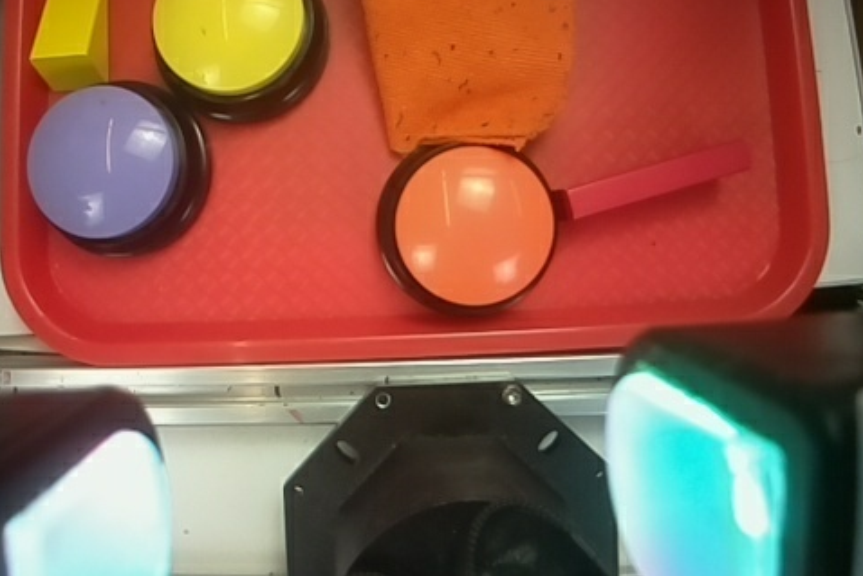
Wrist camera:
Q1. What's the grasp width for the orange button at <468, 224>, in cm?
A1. 8.2 centimetres

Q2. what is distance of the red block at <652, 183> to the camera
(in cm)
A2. 27.5 centimetres

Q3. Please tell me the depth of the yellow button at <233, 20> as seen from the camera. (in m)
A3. 0.265 metres

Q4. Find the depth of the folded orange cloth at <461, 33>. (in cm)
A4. 26.9 centimetres

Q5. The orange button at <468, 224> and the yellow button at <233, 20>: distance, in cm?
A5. 13.9 centimetres

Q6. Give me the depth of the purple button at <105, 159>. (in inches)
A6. 10.3 inches

